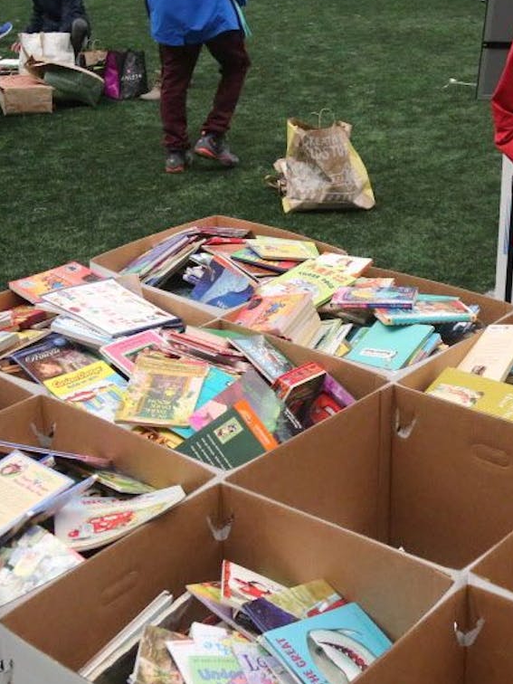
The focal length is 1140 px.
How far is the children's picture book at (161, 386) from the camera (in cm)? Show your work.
Endpoints: (115, 421), (207, 365)
Real span ≈ 26.3 cm
Apparent span = √((207 - 115)² + (421 - 365)²) = 108 px
Distance = focal length · real span / apparent span = 1140 · 26.3 / 108 = 277.6 cm
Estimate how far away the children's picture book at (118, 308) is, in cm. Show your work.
Endpoints: (41, 298), (179, 320)
Real span ≈ 40.0 cm
Apparent span = √((179 - 41)² + (320 - 298)²) = 140 px
Distance = focal length · real span / apparent span = 1140 · 40.0 / 140 = 325.7 cm
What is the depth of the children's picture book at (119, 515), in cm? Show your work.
Endpoints: (54, 515), (183, 499)
Real span ≈ 26.1 cm
Apparent span = √((183 - 54)² + (515 - 499)²) = 130 px
Distance = focal length · real span / apparent span = 1140 · 26.1 / 130 = 228.9 cm
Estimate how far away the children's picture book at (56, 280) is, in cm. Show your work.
Endpoints: (16, 295), (94, 269)
Real span ≈ 24.8 cm
Apparent span = √((94 - 16)² + (295 - 269)²) = 82 px
Distance = focal length · real span / apparent span = 1140 · 24.8 / 82 = 344.8 cm
